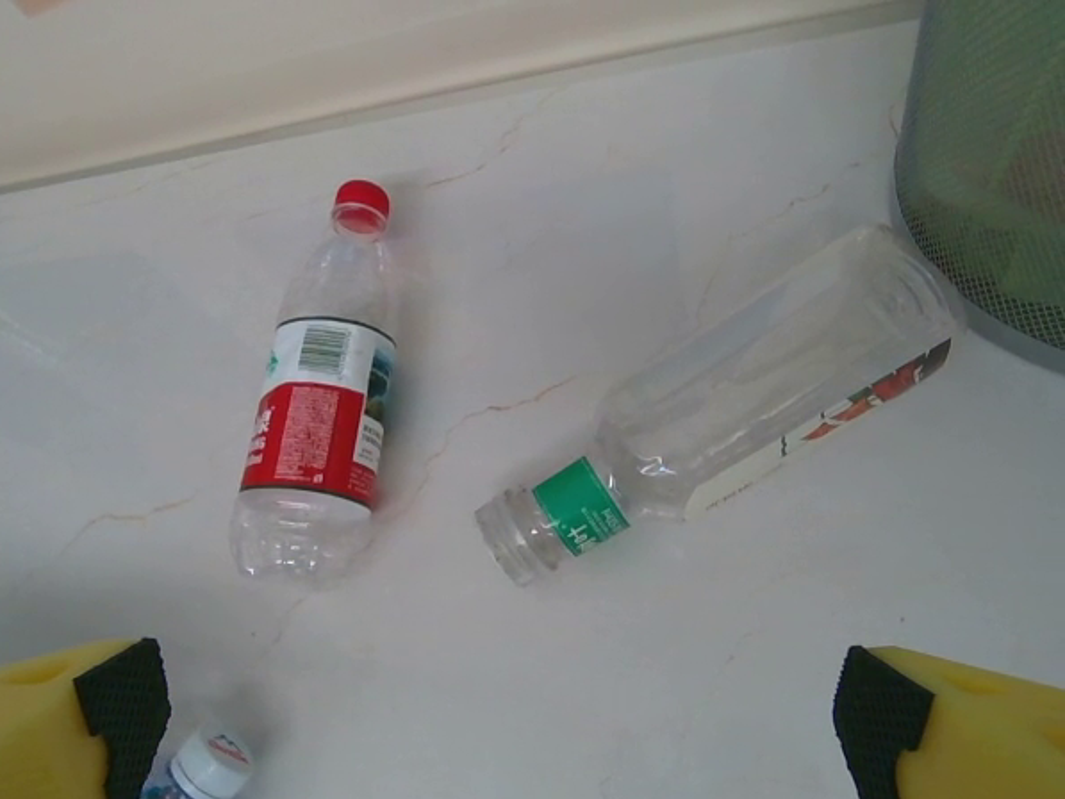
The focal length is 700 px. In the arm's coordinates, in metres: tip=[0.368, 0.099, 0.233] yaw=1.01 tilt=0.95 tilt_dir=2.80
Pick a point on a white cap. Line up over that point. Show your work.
White cap: at (211, 767)
Spot straight below the gripper: (653, 736)
Offset right in the picture ≈ -0.198 m
Offset up in the picture ≈ -0.014 m
Picture right, in the arm's axes = (cos(yaw), sin(yaw)) = (cos(1.01), sin(1.01)) = (0.532, 0.847)
Picture up, in the arm's axes = (-sin(yaw), cos(yaw)) = (-0.847, 0.532)
Move = offset right · picture right + offset up · picture up = -0.198 · (0.532, 0.847) + (-0.014) · (-0.847, 0.532) = (-0.093, -0.175) m
Goal = tip + move = (0.368, 0.099) + (-0.093, -0.175) = (0.275, -0.076) m
Distance to move = √((-0.093)² + (-0.175)²) = 0.198 m
Already lined up (within 0.02 m)? 0.198 ≥ 0.02, so no
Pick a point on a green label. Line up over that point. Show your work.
Green label: at (575, 500)
Spot straight below the gripper: (653, 736)
Offset right in the picture ≈ -0.020 m
Offset up in the picture ≈ 0.088 m
Picture right, in the arm's axes = (cos(yaw), sin(yaw)) = (cos(1.01), sin(1.01)) = (0.532, 0.847)
Picture up, in the arm's axes = (-sin(yaw), cos(yaw)) = (-0.847, 0.532)
Move = offset right · picture right + offset up · picture up = -0.020 · (0.532, 0.847) + 0.088 · (-0.847, 0.532) = (-0.085, 0.030) m
Goal = tip + move = (0.368, 0.099) + (-0.085, 0.030) = (0.283, 0.129) m
Distance to move = √((-0.085)² + 0.030²) = 0.090 m
Already lined up (within 0.02 m)? 0.090 ≥ 0.02, so no
